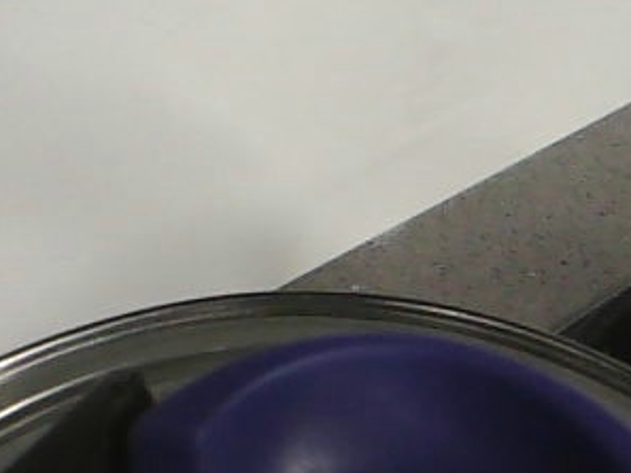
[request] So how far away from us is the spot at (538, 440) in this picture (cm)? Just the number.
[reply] 10.2
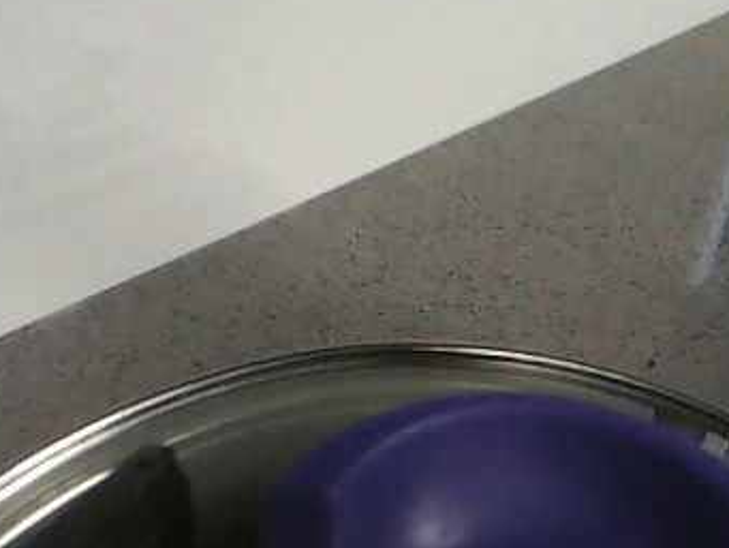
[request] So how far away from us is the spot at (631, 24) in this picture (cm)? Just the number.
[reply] 56.9
